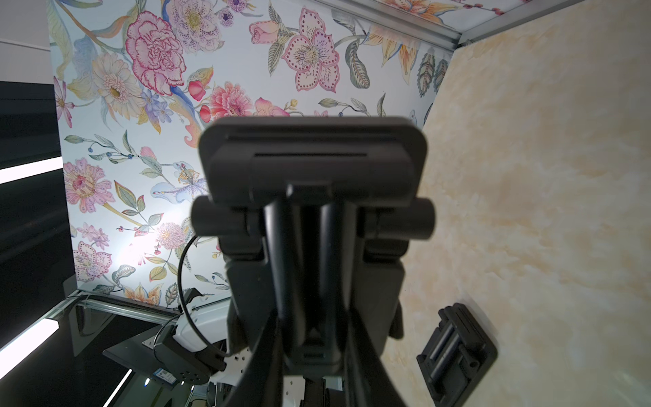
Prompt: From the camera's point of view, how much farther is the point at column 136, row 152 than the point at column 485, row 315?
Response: ~378 mm

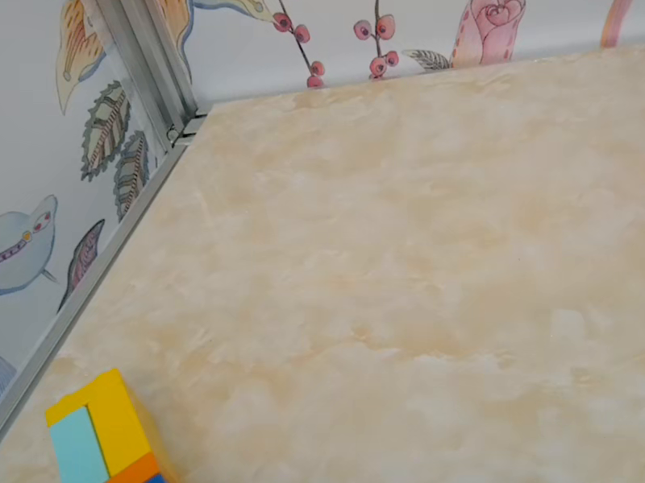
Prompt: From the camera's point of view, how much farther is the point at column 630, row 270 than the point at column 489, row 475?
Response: ~53 mm

